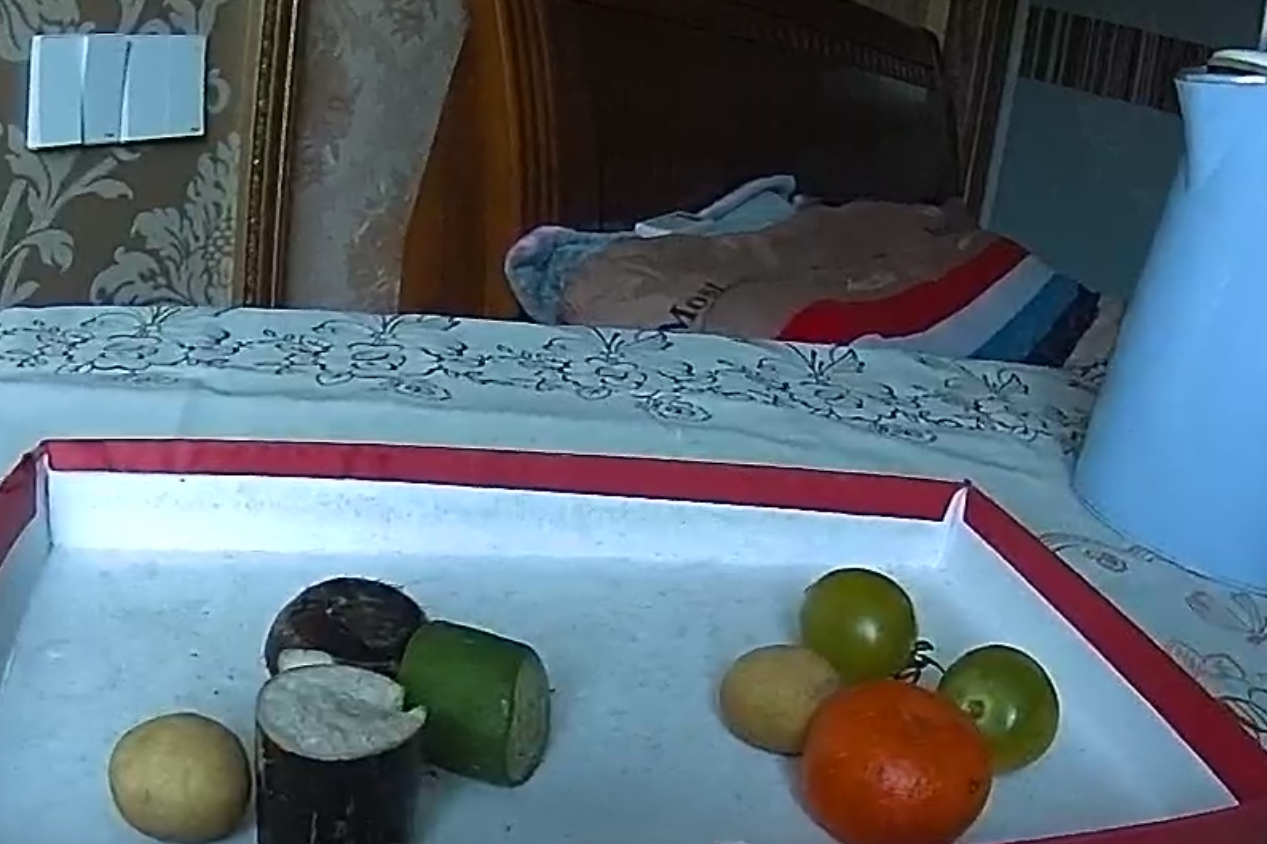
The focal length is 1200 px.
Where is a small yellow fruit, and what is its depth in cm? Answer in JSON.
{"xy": [771, 688], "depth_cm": 29.2}
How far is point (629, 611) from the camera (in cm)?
35.8
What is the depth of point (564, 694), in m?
0.316
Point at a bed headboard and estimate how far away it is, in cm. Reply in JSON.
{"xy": [639, 69], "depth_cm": 137.5}
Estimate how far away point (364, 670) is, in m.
0.251
